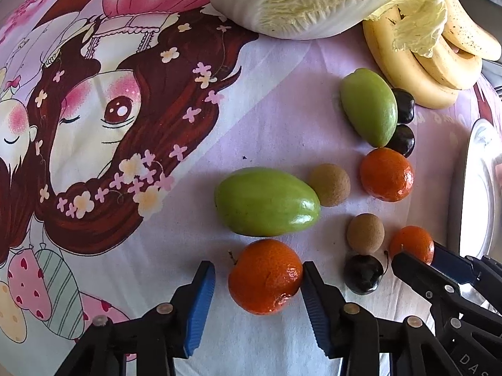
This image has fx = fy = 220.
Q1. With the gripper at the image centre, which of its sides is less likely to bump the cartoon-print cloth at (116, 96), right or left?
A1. Right.

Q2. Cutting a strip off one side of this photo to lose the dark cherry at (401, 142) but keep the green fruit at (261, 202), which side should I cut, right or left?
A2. Right.

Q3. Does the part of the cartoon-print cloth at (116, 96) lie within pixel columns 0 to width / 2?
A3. Yes.

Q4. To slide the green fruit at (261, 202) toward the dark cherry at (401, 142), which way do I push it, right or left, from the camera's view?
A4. Right.

